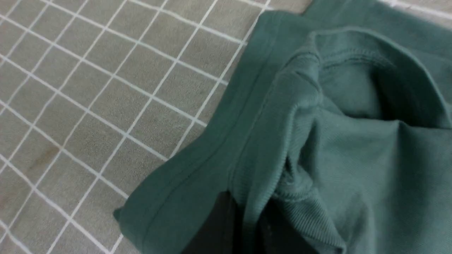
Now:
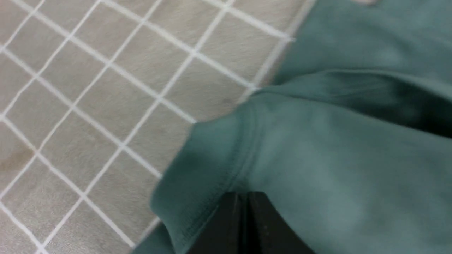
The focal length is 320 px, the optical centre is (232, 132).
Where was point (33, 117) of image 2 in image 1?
[57, 122]
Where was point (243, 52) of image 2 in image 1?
[212, 55]
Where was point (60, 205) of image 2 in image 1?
[82, 183]
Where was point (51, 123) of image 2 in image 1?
[71, 125]
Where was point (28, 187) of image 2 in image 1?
[56, 174]
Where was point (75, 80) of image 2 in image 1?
[87, 91]
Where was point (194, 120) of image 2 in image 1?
[178, 109]
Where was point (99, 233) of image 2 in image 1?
[112, 199]
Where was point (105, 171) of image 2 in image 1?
[114, 155]
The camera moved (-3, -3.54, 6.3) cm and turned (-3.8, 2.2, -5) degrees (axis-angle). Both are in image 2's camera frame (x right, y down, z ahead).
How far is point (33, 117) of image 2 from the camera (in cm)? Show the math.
Same point in image 1: (57, 122)
Lens distortion: small
Corrected for the turn = (57, 122) rotated by (3.8, -2.2, 5) degrees = (42, 84)
Disparity in y = 84 - 117 = -33 px
Pixels from centre = 84 - 132 = -48 px
Depth = (focal length * move down - pixels from centre * move ahead) / disparity = (320 * (-3.54) - (-48) * 6.3) / (-33) = (-1132.8 - (-302.4)) / (-33) = -830.4 / (-33) = 25.2 cm
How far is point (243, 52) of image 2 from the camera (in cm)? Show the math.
Same point in image 1: (212, 55)
Lens distortion: small
Corrected for the turn = (212, 55) rotated by (3.8, -2.2, 5) degrees = (207, 30)
Disparity in x = 207 - 243 = -36 px
Pixels from centre = 207 - 232 = -25 px
Depth = (focal length * move right - pixels from centre * move ahead) / disparity = (320 * (-3) - (-25) * 6.3) / (-36) = (-960 - (-157.5)) / (-36) = -802.5 / (-36) = 22.3 cm
